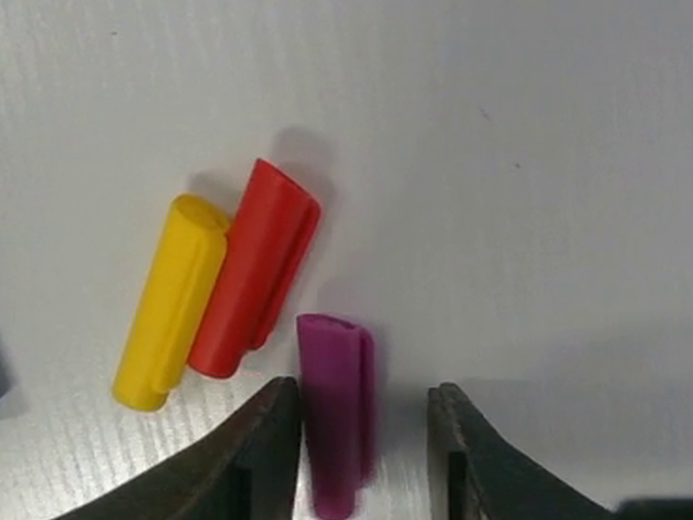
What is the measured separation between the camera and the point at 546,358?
0.145m

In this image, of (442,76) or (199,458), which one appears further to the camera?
(442,76)

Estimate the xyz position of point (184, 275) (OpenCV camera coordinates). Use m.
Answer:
(-0.030, 0.003, 0.139)

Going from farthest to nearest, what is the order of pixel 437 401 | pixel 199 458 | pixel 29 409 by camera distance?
pixel 29 409
pixel 437 401
pixel 199 458

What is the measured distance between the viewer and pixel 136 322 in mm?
144

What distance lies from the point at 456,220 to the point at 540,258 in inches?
0.71

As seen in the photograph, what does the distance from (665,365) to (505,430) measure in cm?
3.5

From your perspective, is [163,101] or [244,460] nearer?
[244,460]

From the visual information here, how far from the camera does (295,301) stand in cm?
14.7

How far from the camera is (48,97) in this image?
0.474 ft

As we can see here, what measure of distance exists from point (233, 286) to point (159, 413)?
3.5 centimetres

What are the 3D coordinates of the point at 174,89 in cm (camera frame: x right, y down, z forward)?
(-3.2, -3.1, 14.2)

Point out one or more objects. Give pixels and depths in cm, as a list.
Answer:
- purple cap (335, 407): 14.6 cm
- red cap (255, 265): 13.8 cm

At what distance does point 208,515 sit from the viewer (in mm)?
86

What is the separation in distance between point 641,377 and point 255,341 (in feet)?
0.253

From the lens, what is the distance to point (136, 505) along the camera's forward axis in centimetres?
8.4

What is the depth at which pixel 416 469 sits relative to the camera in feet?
0.498

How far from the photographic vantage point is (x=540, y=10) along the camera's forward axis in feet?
0.440
